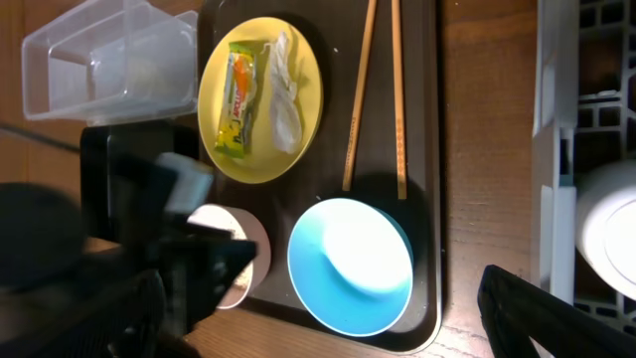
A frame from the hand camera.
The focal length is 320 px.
Prompt: Tell me the gap between the fingertips and the white tissue. [centimetres]
Response: 26.3

Prompt: how far forward along the gripper's axis is the round pale-yellow plate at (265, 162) relative to the finger tips
[centimetres]
Response: 27.9

Prompt: Estimate how far the round pale-yellow plate sits to the left or right of the gripper tips. [centimetres] Positive means right.
Response: -5.9

